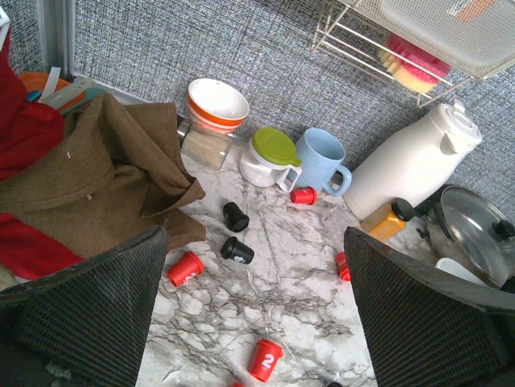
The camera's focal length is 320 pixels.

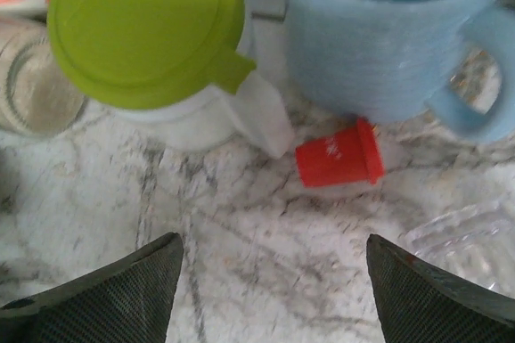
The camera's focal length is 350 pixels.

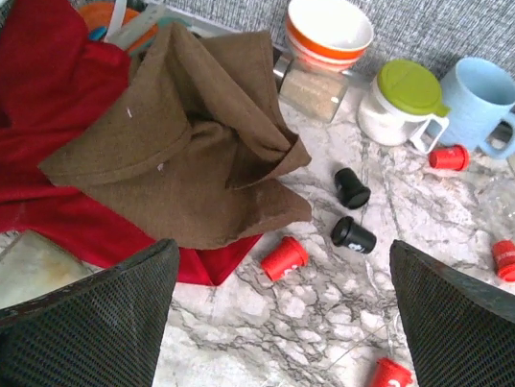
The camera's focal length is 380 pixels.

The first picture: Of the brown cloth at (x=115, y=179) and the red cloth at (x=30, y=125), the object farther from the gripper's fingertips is the red cloth.
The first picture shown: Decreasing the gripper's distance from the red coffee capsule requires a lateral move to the left.
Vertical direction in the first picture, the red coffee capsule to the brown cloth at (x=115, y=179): up.
